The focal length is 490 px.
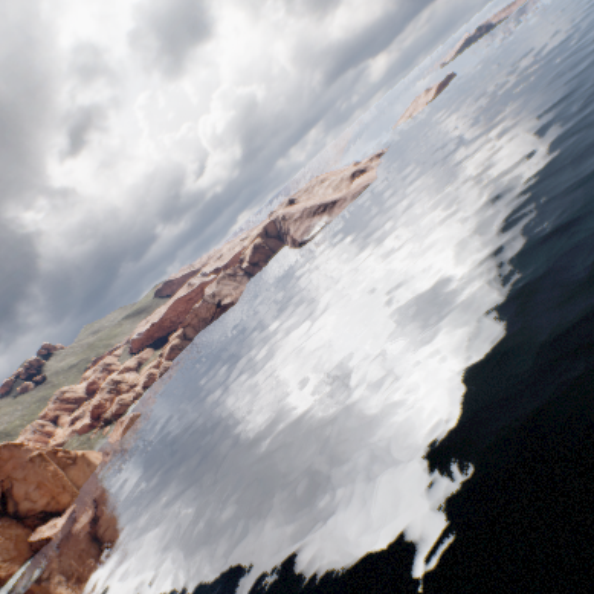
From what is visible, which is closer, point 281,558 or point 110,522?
point 281,558

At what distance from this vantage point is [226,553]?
42.0m

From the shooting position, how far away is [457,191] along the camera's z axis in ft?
275

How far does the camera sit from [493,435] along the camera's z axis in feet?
108

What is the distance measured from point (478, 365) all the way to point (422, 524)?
49.4ft

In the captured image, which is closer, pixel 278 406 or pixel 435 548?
pixel 435 548

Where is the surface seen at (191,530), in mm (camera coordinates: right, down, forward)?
(-11630, 25941, 50233)

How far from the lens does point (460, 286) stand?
180 ft

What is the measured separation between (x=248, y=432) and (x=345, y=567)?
31.8m

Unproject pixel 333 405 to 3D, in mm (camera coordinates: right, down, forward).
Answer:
(3823, 11997, 51876)

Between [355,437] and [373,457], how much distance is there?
449 centimetres

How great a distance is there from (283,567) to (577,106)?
2933 inches

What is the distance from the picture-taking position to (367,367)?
177ft

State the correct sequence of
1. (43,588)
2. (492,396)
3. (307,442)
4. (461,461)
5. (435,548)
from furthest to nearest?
(43,588) > (307,442) > (492,396) > (461,461) > (435,548)

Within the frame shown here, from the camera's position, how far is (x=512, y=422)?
32886 millimetres

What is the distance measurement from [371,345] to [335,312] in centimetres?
1982

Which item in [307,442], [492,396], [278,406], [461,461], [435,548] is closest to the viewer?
[435,548]

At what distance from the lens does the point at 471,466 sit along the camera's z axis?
3188 centimetres

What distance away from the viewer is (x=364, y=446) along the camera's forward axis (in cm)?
4177

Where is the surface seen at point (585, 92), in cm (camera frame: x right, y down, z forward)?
(4165, -2885, 7933)

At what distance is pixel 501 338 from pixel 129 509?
190 feet

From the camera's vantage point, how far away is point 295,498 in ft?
138

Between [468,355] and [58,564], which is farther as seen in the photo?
[58,564]
